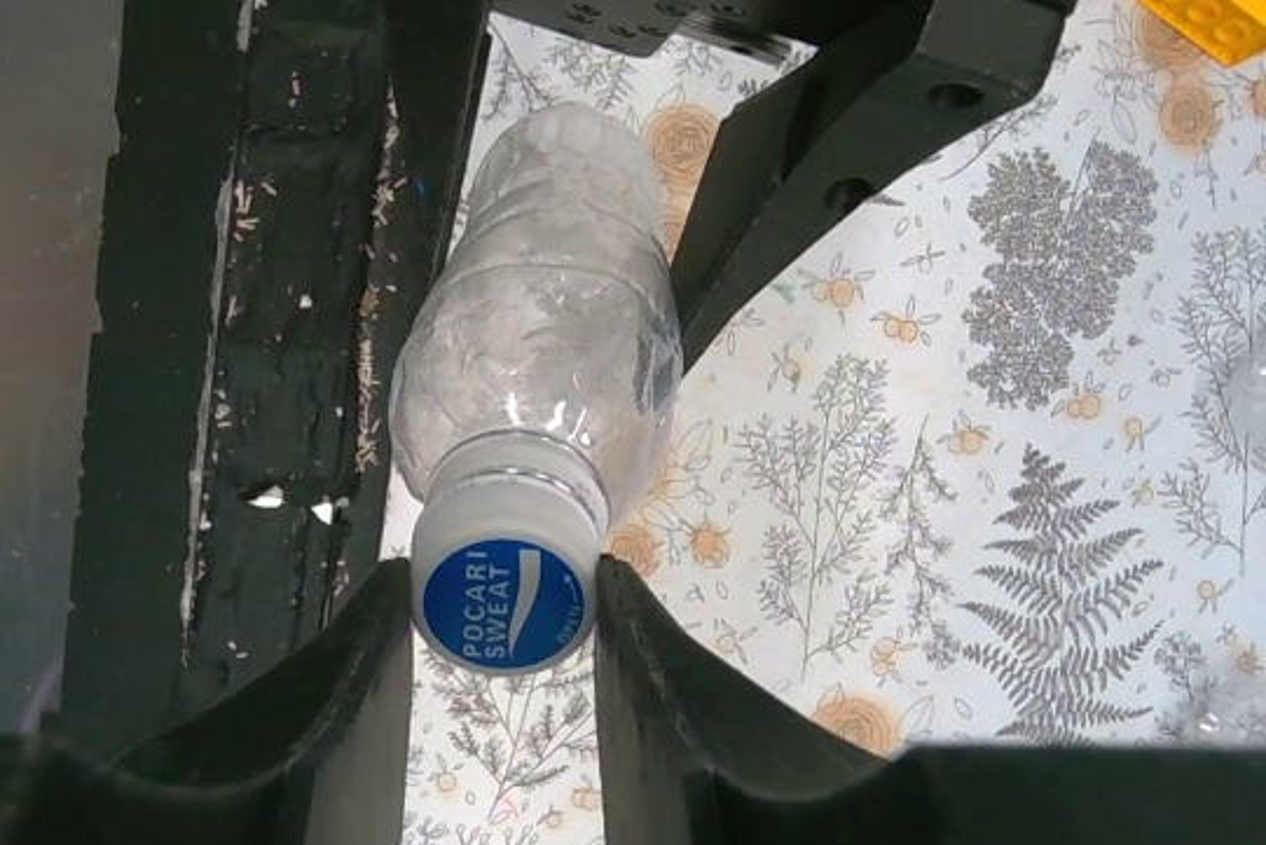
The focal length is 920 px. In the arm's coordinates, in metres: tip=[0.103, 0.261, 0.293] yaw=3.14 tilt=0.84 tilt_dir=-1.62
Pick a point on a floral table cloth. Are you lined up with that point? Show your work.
Floral table cloth: at (967, 448)
Spot straight below the gripper: (509, 577)
Gap right in the picture ≈ 0.226 m
Gap up in the picture ≈ 0.016 m
Picture right, in the arm's axes = (cos(yaw), sin(yaw)) = (cos(3.14), sin(3.14)) = (-1.000, 0.002)
Picture up, in the arm's axes = (-sin(yaw), cos(yaw)) = (-0.002, -1.000)
Move = gap right × picture right + gap up × picture up = 0.226 × (-1.000, 0.002) + 0.016 × (-0.002, -1.000) = (-0.226, -0.016) m
Goal = tip + move = (0.103, 0.261) + (-0.226, -0.016) = (-0.123, 0.245) m
Length of the move = √((-0.226)² + (-0.016)²) = 0.227 m
Lined up (within 0.02 m)? 0.227 ≥ 0.02, so no
